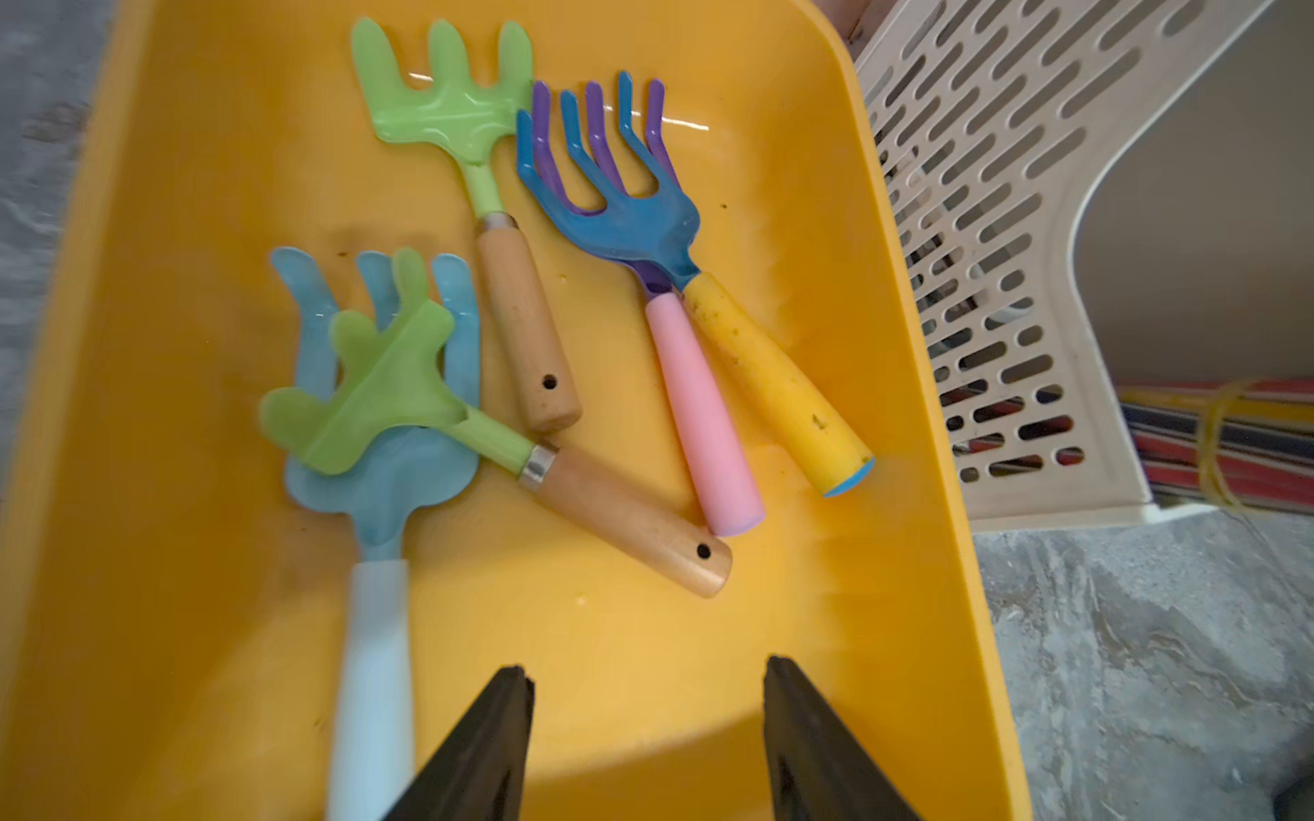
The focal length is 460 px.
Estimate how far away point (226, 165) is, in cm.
15.4
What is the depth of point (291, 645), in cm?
15.2
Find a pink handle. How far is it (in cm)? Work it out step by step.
Position in the image: (714, 454)
Edge pixels: (659, 296), (742, 533)
Apparent size = √((742 - 659)² + (533 - 296)²) = 251 px
True size ≈ 10.1 cm
Depth = focal length × true size / apparent size = 460 × 10.1 / 251 = 18.5 cm
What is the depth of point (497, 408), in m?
0.19
